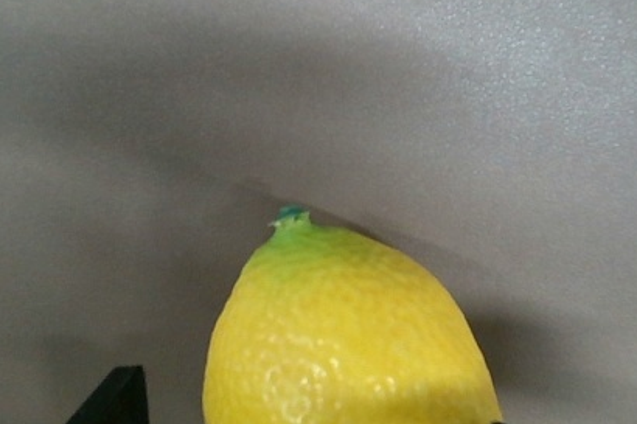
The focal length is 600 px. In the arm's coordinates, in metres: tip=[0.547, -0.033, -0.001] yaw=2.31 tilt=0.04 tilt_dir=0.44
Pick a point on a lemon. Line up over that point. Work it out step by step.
Lemon: pixel (348, 393)
Spot straight below the gripper: (324, 373)
Offset right in the image ≈ 0.008 m
Offset up in the image ≈ 0.022 m, after correcting for the viewing angle (in raw pixels, the point is below the landing spot)
Image right, in the arm's axes = (cos(yaw), sin(yaw)) = (cos(2.31), sin(2.31)) = (-0.674, 0.739)
Image up, in the arm's axes = (-sin(yaw), cos(yaw)) = (-0.739, -0.674)
Move = offset right × image right + offset up × image up = 0.008 × (-0.674, 0.739) + 0.022 × (-0.739, -0.674) = (-0.022, -0.009) m
New position = tip + move = (0.547, -0.033) + (-0.022, -0.009) = (0.525, -0.042) m
Distance to move = √((-0.022)² + (-0.009)²) = 0.024 m
Lined up to begin with (within 0.02 m)? 0.024 ≥ 0.02, so no
